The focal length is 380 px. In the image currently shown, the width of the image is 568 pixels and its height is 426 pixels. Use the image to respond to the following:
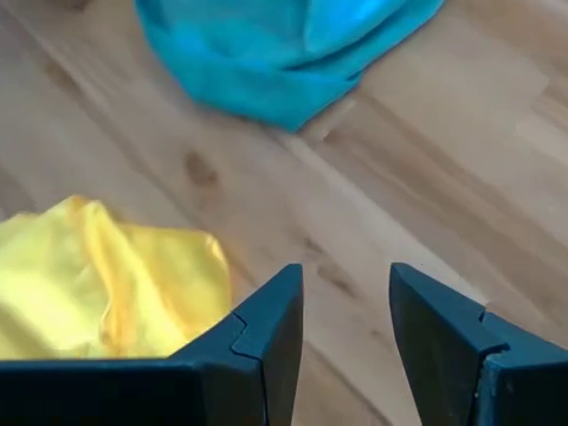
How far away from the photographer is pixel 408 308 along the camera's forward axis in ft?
0.285

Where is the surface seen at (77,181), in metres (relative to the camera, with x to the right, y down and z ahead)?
(-0.167, -0.026, 0.325)

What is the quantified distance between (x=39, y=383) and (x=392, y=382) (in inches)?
8.43

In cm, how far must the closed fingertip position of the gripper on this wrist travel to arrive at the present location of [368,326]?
13.2

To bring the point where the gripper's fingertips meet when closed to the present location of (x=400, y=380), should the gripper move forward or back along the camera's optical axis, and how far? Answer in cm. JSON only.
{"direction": "forward", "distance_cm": 10.6}

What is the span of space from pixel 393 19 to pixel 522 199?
14.1cm

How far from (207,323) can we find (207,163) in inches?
4.47

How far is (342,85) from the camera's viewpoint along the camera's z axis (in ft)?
0.825

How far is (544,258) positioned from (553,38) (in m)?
0.138

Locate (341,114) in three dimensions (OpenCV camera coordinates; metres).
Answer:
(0.040, -0.068, 0.260)

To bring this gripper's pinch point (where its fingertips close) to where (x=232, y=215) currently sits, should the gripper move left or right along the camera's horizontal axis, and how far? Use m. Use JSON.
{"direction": "left", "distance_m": 0.055}

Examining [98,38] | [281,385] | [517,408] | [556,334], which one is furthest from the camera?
[98,38]

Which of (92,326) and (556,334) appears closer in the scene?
(556,334)

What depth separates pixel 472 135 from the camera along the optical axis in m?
0.229

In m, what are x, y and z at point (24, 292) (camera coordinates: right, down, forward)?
(-0.171, 0.053, 0.265)

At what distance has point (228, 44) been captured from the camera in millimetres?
286

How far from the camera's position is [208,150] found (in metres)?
0.289

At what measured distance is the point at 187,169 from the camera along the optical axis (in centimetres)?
29.2

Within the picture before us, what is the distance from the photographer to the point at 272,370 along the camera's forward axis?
0.209ft

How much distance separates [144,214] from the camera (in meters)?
0.296

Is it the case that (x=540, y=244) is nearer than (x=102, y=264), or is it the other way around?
(x=540, y=244)

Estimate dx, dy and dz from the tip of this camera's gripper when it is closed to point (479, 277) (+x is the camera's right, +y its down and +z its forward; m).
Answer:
(0.093, 0.018, 0.103)

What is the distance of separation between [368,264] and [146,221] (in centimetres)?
16.8

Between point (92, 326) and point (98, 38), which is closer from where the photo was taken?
point (92, 326)

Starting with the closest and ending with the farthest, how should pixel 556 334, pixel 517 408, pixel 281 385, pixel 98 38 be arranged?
pixel 517 408 < pixel 281 385 < pixel 556 334 < pixel 98 38

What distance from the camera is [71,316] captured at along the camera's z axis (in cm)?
25.3

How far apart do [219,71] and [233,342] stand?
0.254 metres
